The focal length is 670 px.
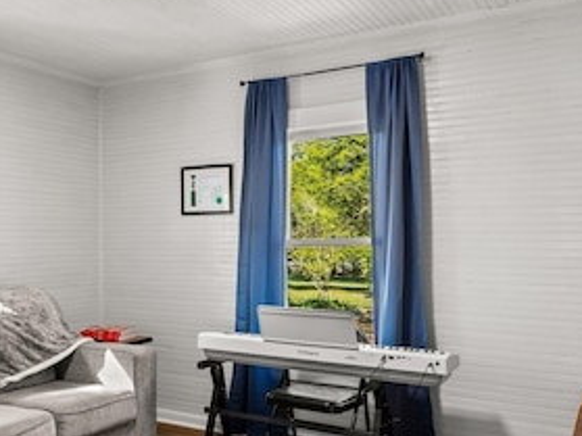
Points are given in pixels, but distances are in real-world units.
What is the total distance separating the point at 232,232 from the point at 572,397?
2236 millimetres

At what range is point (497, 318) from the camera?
12.7 feet

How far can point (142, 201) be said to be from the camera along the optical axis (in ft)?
16.3

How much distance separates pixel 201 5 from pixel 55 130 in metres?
1.71

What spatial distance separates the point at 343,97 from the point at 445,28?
69 centimetres

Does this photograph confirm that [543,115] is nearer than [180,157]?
Yes

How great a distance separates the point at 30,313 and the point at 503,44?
3051mm

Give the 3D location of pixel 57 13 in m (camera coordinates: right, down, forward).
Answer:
(-1.31, -1.14, 3.68)

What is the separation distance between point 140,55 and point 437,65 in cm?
190

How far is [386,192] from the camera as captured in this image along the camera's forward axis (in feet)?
13.4

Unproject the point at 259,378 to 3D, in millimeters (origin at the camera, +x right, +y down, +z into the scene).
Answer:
(-214, 1055, 4363)

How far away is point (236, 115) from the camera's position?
184 inches

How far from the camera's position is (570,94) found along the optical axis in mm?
3772

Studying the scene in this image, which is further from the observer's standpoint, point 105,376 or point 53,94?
point 53,94

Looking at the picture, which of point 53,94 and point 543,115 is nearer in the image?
point 543,115

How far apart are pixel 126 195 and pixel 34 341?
5.49 feet

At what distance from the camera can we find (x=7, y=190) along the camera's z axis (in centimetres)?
429

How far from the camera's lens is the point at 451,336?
157 inches

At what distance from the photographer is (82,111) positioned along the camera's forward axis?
502 cm

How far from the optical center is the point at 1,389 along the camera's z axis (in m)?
3.40

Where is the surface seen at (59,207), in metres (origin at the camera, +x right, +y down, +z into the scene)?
(-1.69, -0.08, 4.73)
